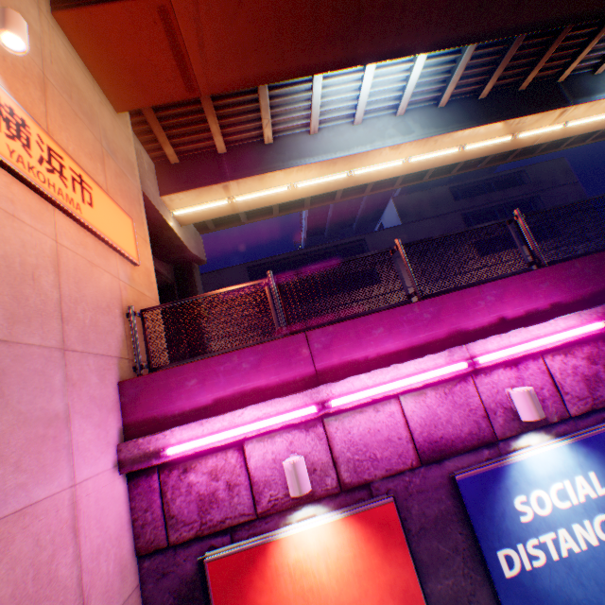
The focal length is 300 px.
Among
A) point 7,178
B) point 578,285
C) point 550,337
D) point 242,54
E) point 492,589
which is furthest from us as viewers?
point 242,54

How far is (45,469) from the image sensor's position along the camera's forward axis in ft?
9.82

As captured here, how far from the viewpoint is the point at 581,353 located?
15.8 ft

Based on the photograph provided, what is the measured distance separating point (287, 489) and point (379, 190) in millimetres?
16402

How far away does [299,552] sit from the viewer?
394cm

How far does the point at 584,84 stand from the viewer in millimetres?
12492

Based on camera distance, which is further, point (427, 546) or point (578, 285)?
point (578, 285)

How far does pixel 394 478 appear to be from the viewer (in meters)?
4.30

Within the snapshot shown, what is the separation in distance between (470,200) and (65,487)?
3437 cm

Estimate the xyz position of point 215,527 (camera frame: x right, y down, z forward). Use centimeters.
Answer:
(-118, 304, 408)

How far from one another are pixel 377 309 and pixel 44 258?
4.98m

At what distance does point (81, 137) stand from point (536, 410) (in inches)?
337

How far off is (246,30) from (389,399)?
8.08 metres

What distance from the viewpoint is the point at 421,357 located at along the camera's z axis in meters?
4.58

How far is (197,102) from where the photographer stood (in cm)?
951

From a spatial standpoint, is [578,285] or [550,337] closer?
[550,337]

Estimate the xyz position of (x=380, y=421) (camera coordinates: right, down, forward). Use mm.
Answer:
(1155, 1757, 4480)

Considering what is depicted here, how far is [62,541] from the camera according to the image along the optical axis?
2.97m

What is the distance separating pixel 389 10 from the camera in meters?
7.01

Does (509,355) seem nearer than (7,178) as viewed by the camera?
No

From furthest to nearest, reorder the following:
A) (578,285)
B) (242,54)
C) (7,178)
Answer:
(242,54), (578,285), (7,178)

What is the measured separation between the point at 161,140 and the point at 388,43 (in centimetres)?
734

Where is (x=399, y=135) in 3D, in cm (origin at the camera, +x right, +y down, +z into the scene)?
(373, -642, 1163)
